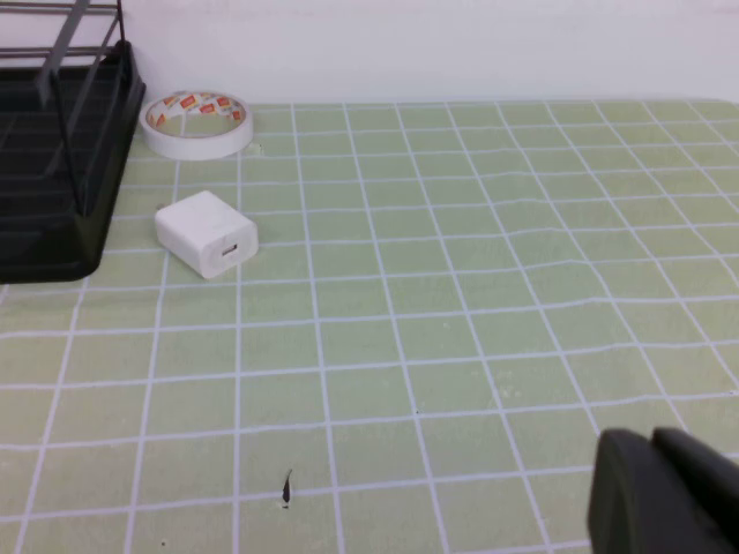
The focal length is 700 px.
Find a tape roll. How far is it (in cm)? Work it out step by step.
Location: (219, 137)
Opposite edges: (141, 125), (252, 125)
Span in pixels = 252 - 141 = 111 px
Actual span ≈ 9.5 cm
Depth = focal length × actual span / span in pixels = 700 × 9.5 / 111 = 59.9 cm
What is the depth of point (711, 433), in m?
0.41
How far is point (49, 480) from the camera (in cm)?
35.6
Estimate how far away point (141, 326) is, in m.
0.44
